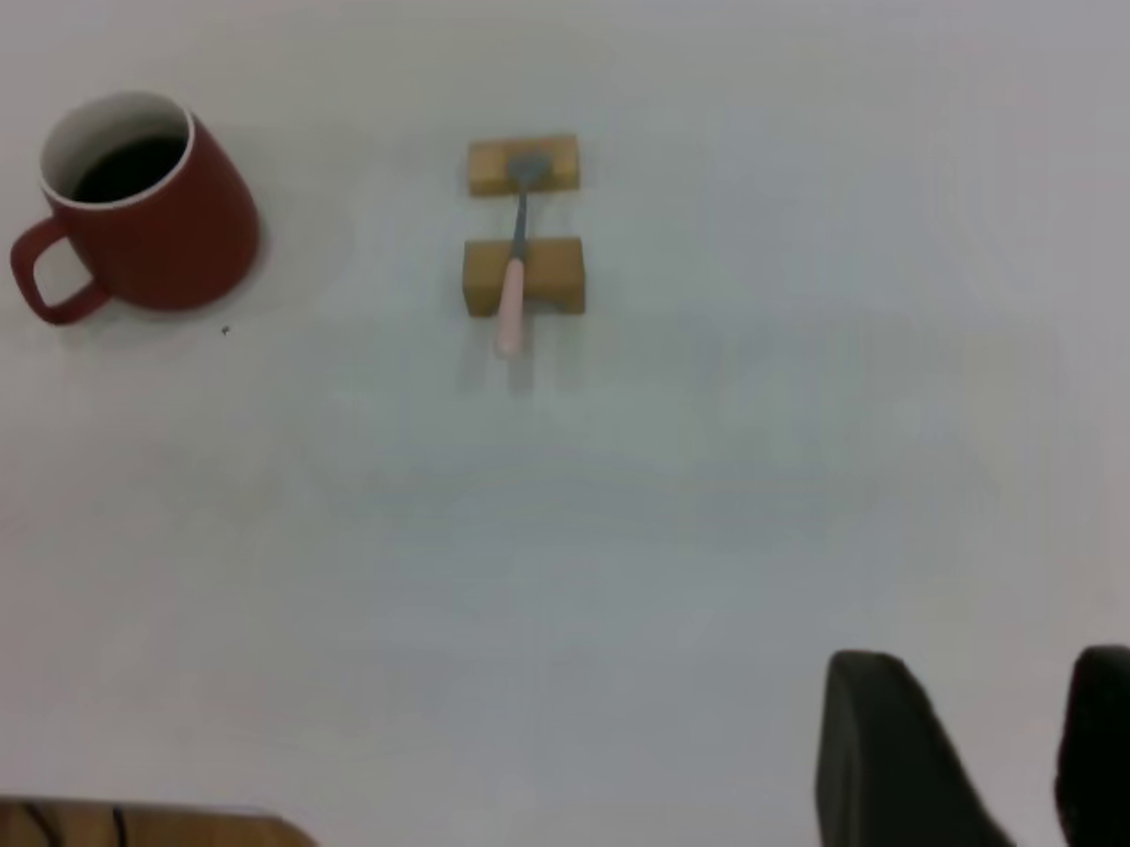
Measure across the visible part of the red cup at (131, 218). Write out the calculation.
Physical size ≈ 11.0 cm
Endpoints: (116, 94), (142, 305)
Size in pixels = sqrt((142 - 116)^2 + (305 - 94)^2) = 213 px
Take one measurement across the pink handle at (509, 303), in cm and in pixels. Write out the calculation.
Physical size ≈ 5.0 cm
Endpoints: (508, 357), (511, 260)
Size in pixels = sqrt((511 - 508)^2 + (357 - 260)^2) = 97 px
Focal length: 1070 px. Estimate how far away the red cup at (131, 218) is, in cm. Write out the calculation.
Distance = focal length * physical size / size in pixels = 1070 * 11.0 / 213 = 55.3 cm
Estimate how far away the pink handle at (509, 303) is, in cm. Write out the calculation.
Distance = focal length * physical size / size in pixels = 1070 * 5.0 / 97 = 55.2 cm
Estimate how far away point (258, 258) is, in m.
0.609
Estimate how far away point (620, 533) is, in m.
0.514
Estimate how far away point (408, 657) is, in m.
0.494
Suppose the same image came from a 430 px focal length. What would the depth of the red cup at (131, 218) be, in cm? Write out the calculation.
Distance = focal length * physical size / size in pixels = 430 * 11.0 / 213 = 22.2 cm
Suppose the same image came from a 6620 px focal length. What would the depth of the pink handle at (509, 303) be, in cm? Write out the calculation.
Distance = focal length * physical size / size in pixels = 6620 * 5.0 / 97 = 341.2 cm
